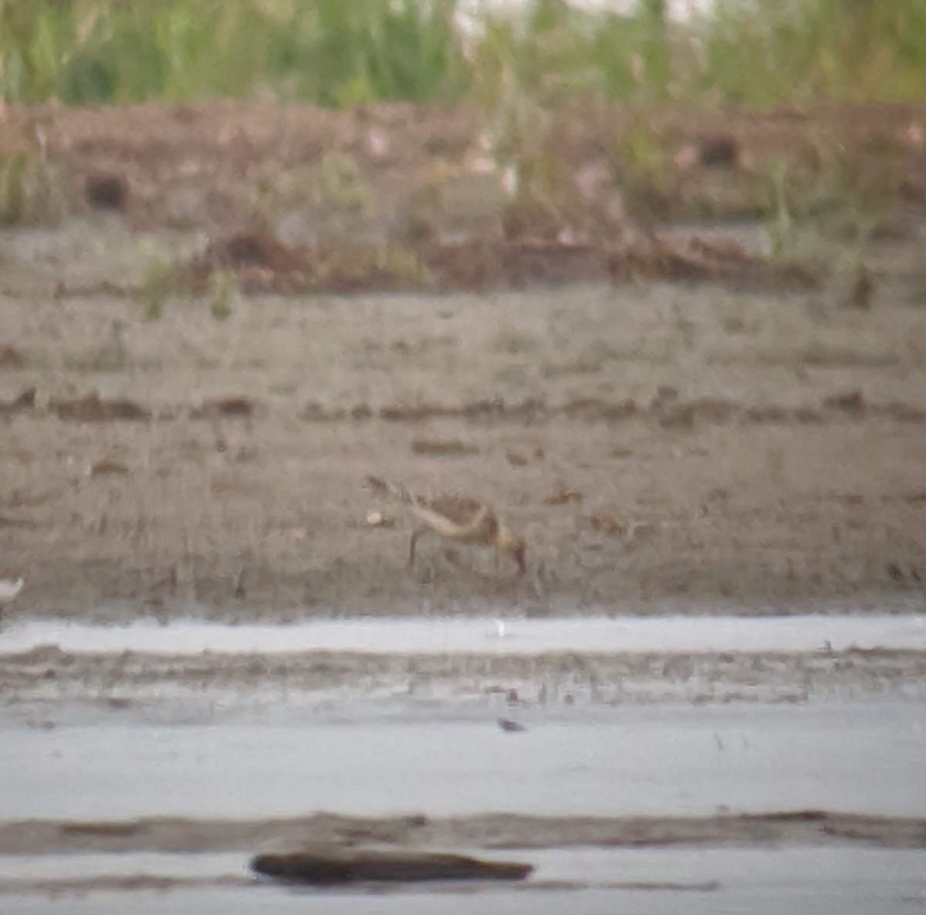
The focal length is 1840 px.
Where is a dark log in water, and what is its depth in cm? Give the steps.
Location: (379, 866)
Edge pixels: (251, 866), (532, 869)
Size in the image = √((532 − 251)² + (869 − 866)²) = 281 px
Actual size ≈ 28.0 cm
Depth = focal length × actual size ÷ size in the image = 1840 × 28.0 ÷ 281 = 183.3 cm
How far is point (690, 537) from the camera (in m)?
1.91
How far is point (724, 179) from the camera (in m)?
1.91
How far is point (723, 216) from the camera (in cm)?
191.4
